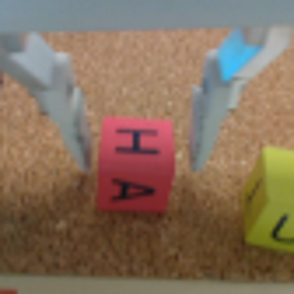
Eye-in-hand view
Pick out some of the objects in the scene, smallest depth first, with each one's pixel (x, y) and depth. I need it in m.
- yellow letter block: [267, 201], 0.164 m
- red letter block: [138, 159], 0.172 m

